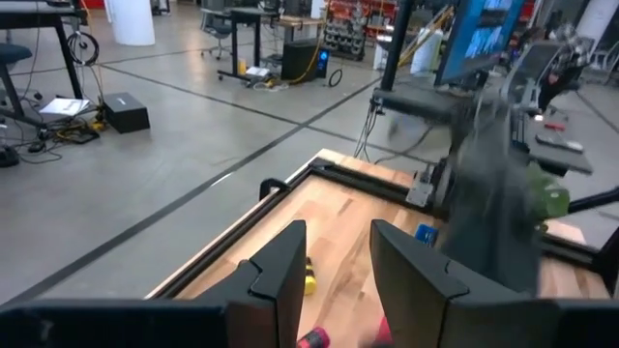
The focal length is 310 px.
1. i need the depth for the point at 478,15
Approx. 99.7 centimeters.
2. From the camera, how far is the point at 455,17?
Approx. 91.7 centimeters.
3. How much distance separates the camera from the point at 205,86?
Approx. 432.8 centimeters.
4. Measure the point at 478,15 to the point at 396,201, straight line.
Approx. 67.6 centimeters.
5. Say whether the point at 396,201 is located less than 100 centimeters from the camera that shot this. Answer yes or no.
Yes.
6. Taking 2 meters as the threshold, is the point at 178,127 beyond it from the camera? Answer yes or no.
Yes.
